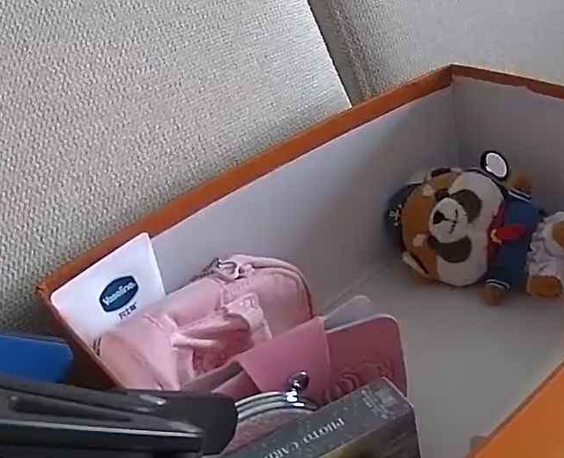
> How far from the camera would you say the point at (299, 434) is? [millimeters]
247 millimeters
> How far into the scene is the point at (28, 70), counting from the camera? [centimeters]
32.5 centimeters
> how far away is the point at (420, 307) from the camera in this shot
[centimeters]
37.6 centimeters
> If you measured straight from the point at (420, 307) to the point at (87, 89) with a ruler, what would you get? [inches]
9.1 inches
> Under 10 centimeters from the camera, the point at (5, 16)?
No
